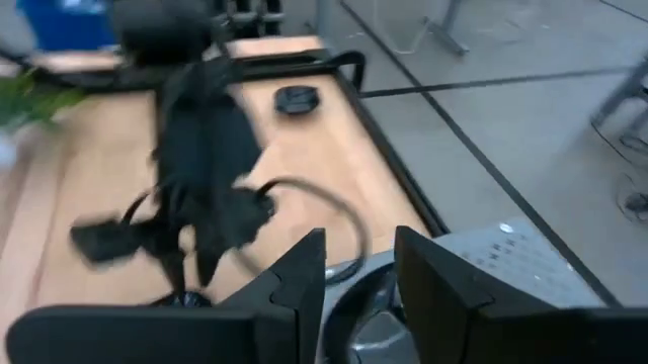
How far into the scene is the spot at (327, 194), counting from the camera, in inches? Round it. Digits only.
20
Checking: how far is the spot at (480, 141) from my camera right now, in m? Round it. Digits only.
1.99
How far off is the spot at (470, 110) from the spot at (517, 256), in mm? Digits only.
2160
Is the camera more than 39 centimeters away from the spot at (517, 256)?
No
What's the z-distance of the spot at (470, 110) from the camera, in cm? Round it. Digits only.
220
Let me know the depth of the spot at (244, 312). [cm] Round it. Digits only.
3
